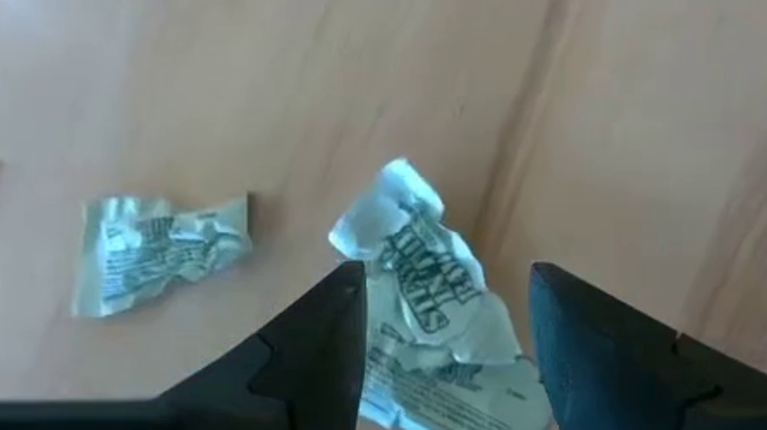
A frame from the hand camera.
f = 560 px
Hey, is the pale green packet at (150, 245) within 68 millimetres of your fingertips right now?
no
